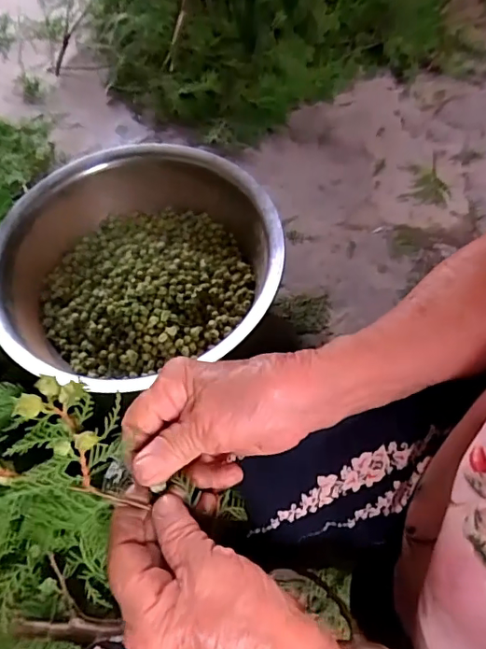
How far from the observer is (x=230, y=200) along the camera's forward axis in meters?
0.88

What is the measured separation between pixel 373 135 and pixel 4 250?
73.6 centimetres

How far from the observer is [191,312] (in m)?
0.82

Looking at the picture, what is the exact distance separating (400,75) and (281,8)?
28.8 centimetres

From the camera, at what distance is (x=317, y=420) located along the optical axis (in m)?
0.30

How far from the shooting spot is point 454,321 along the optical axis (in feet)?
0.99

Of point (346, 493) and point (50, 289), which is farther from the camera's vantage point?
point (50, 289)

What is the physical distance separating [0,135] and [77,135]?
154mm

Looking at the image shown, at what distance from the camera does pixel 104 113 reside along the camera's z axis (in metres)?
1.17

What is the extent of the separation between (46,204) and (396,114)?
724mm

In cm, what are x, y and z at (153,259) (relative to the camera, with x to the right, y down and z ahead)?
(-14.9, -10.8, 86.4)

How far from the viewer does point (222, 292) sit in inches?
33.56

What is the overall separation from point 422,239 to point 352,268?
14.7 cm

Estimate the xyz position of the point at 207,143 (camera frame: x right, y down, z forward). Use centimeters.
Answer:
(-7.2, -36.6, 106.7)

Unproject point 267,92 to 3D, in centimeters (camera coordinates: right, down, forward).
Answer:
(5.1, -48.5, 111.0)

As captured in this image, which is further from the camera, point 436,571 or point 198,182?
point 198,182

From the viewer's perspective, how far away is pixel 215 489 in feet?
1.01

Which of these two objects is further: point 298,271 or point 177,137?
point 177,137

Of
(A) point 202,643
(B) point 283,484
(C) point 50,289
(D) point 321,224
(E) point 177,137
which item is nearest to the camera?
(A) point 202,643

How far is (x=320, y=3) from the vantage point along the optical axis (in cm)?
112.7

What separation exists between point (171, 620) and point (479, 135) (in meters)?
1.09

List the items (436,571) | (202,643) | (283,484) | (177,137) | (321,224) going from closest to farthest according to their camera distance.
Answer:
(202,643)
(436,571)
(283,484)
(321,224)
(177,137)

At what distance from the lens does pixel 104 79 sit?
118.5 cm
